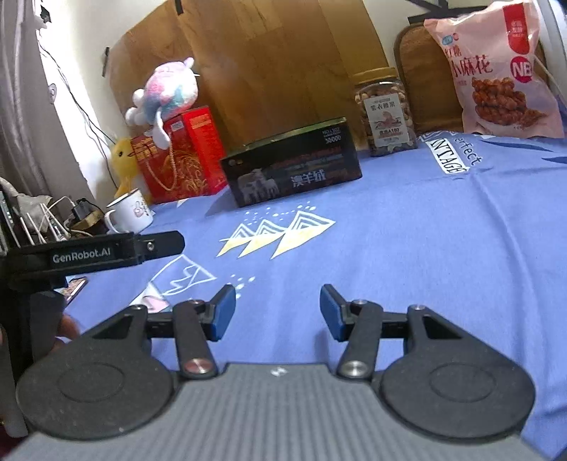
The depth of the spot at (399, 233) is 0.21 m.
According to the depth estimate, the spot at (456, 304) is 0.13 m from the camera.
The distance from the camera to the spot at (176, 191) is 0.60 m.
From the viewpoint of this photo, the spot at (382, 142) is 0.42 m away.
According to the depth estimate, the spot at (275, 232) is 0.30 m from the camera.
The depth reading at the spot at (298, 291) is 0.20 m.
